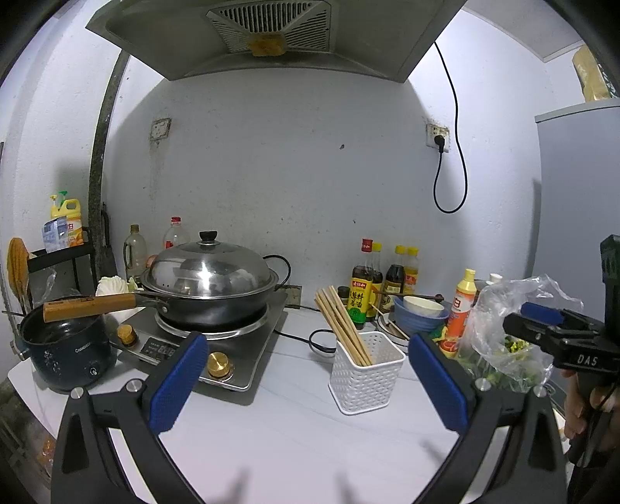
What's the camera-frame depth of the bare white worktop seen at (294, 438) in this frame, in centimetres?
30.1 cm.
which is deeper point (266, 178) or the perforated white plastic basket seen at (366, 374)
Point (266, 178).
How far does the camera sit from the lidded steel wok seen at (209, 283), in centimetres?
41.5 cm.
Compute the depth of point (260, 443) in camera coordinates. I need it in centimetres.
28.4 cm.
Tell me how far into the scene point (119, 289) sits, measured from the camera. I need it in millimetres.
528 mm.
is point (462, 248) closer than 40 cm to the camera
No.
